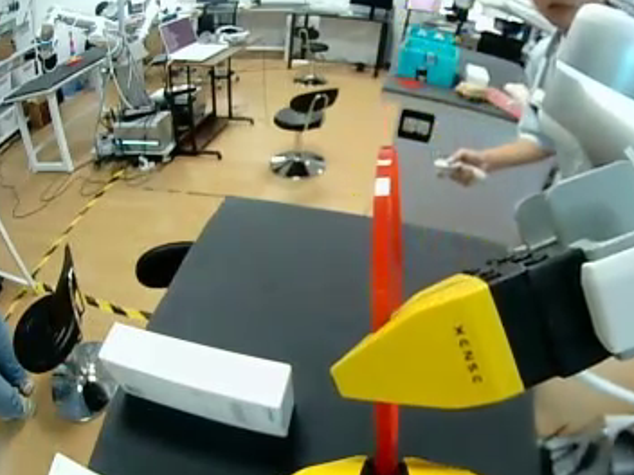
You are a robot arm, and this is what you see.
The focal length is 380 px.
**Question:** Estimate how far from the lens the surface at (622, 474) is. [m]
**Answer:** 0.72

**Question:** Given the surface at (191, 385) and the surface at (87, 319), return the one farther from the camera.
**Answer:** surface at (87, 319)

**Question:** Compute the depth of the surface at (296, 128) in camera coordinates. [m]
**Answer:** 2.24

